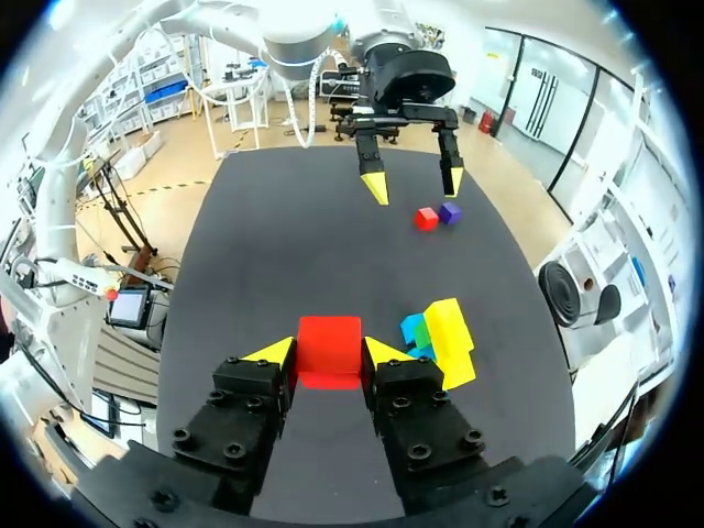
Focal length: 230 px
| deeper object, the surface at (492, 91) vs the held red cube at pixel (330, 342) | The surface at (492, 91) |
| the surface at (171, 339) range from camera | 25 cm |
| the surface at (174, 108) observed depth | 278 cm |
